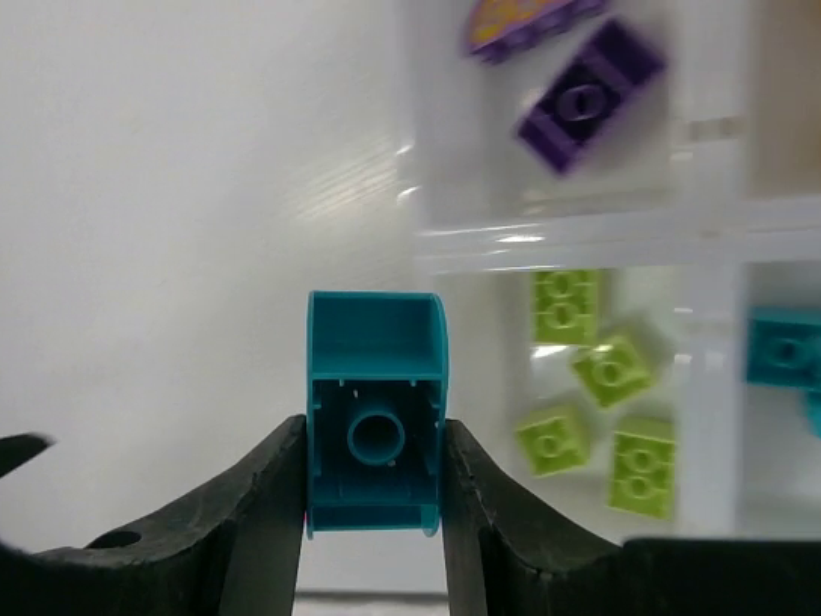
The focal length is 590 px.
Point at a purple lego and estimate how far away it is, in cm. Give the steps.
Location: (614, 67)
Endpoints: (563, 71), (611, 117)
Apparent span = √((611 - 563)² + (117 - 71)²) = 66 px
Physical span ≈ 2.8 cm
Depth = focal length × physical span / apparent span = 590 × 2.8 / 66 = 25.0 cm
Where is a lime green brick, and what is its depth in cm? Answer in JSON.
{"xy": [642, 486], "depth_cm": 30.3}
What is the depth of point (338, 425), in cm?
14.6
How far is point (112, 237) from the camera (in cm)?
46.2
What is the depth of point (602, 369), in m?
0.29
